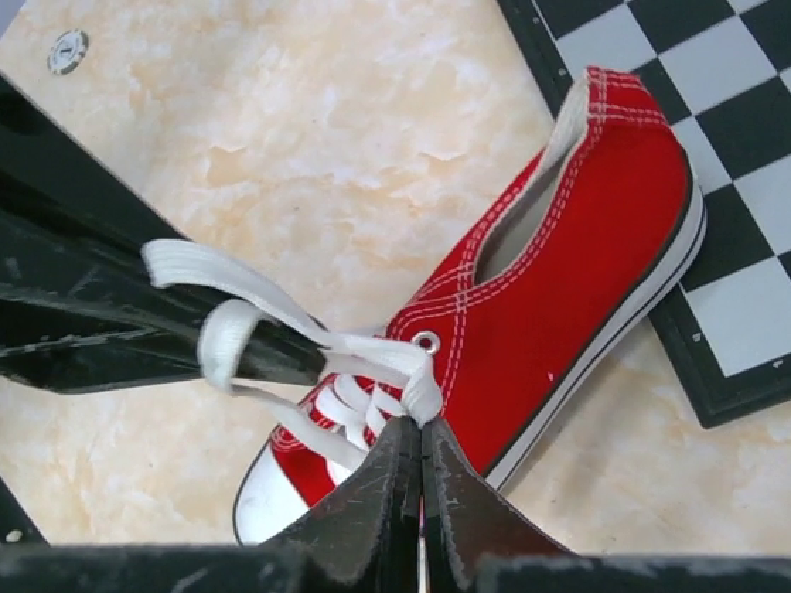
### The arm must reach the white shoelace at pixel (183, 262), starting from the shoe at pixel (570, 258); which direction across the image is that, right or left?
left

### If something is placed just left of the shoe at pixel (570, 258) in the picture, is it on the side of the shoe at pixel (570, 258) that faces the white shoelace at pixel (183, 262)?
yes

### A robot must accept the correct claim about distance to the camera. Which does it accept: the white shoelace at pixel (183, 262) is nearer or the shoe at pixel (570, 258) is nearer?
the white shoelace is nearer

